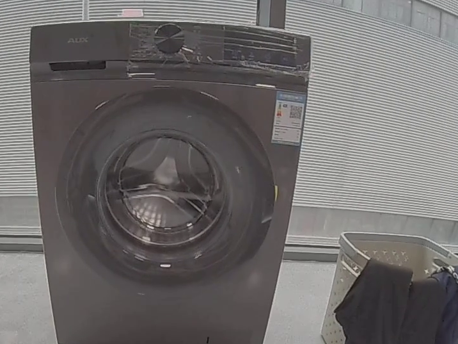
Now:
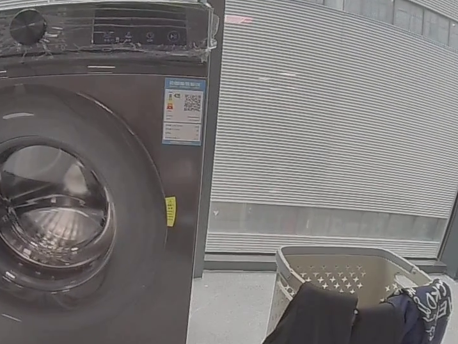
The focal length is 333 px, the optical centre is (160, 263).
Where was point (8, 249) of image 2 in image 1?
[120, 228]
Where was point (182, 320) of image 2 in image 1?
[270, 291]
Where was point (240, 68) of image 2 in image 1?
hidden
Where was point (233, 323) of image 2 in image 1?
[291, 303]
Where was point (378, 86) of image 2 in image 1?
[411, 95]
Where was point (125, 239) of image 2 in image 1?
[236, 221]
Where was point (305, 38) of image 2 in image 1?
[349, 50]
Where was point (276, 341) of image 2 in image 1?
[347, 307]
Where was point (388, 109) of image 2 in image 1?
[419, 116]
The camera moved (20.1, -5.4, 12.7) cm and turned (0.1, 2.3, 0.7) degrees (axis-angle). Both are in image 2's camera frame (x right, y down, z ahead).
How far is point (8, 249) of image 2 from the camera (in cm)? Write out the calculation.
Match in image 1: (120, 228)
Lens distortion: too large to triangulate
Depth ≈ 69.7 cm
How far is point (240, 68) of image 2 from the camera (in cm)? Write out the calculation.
Match in image 1: hidden, so can't triangulate
Depth ≈ 116.1 cm
